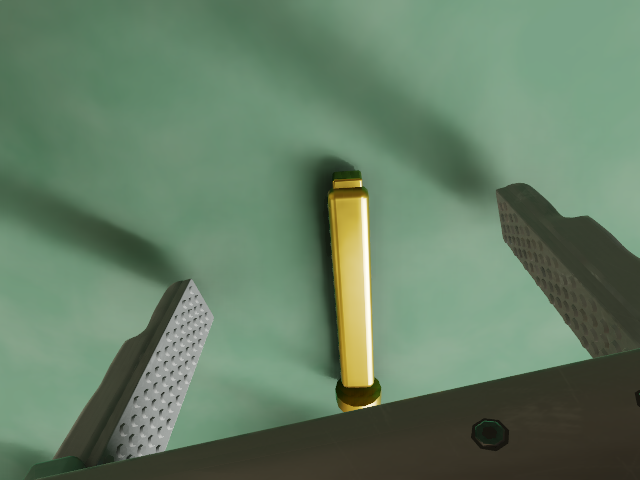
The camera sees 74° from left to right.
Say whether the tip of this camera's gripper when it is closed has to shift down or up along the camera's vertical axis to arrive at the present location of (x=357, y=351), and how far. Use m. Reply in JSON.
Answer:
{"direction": "down", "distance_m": 0.038}

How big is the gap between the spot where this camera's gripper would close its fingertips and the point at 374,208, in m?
0.022

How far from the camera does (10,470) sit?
23.4cm

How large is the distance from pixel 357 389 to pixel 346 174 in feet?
0.315

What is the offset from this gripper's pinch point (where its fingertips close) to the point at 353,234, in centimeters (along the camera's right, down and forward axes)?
(0.3, -0.9, -0.8)

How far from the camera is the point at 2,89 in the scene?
0.138 metres

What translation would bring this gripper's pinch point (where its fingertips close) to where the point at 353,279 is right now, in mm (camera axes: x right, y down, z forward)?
(4, 8, 0)

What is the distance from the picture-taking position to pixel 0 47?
13.2 centimetres

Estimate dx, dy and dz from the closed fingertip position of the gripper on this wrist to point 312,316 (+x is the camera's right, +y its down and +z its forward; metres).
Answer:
(-0.011, 0.025, 0.025)

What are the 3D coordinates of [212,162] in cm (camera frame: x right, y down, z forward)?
(-3.7, -2.7, 14.8)

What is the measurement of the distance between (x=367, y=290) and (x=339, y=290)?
0.034 ft

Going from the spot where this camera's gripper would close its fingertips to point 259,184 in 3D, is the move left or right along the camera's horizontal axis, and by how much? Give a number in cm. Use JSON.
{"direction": "left", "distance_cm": 3.0}

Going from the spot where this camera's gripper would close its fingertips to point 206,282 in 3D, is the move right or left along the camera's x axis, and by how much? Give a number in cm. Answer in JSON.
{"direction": "left", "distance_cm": 5.4}

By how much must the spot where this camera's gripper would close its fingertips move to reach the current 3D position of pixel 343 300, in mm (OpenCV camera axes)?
(1, 16, 5)

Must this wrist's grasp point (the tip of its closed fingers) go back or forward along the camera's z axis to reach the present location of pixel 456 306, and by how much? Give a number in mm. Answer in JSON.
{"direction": "forward", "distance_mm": 21}

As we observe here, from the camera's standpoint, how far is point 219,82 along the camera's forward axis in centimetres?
13.6

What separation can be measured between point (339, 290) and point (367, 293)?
0.034 feet

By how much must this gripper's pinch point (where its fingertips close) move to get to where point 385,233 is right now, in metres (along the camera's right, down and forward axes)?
(0.017, -0.009, 0.006)

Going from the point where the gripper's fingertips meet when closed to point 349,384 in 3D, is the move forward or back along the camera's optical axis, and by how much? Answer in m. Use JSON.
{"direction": "forward", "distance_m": 0.025}

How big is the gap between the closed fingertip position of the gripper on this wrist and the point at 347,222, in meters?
0.016
